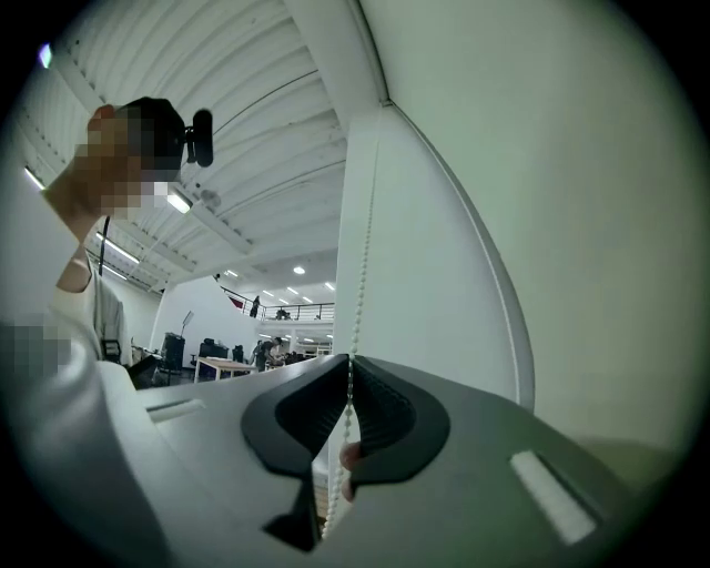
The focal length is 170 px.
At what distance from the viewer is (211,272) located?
234.0 centimetres

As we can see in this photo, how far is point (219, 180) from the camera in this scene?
3.966ft

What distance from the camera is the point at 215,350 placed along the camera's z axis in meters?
3.214

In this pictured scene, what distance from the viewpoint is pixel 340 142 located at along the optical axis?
1048 millimetres

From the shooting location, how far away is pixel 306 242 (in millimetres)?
1839

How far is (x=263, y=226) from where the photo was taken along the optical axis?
6.012ft

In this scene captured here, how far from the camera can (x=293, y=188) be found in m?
1.393

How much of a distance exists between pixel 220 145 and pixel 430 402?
5.994ft

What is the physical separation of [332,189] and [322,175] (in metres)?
0.156

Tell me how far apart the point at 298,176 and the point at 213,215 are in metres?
1.209

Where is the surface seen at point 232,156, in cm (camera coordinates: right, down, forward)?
(-103.7, -102.2, 104.2)

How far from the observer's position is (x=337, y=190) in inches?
56.48

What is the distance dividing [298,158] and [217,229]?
135.2 centimetres

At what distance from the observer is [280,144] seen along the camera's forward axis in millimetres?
1027

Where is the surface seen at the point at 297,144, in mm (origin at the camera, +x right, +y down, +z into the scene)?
(-436, -1015, 1044)

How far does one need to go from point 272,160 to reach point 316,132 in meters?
0.445

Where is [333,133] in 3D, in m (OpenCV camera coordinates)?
(-0.157, -1.042, 0.986)
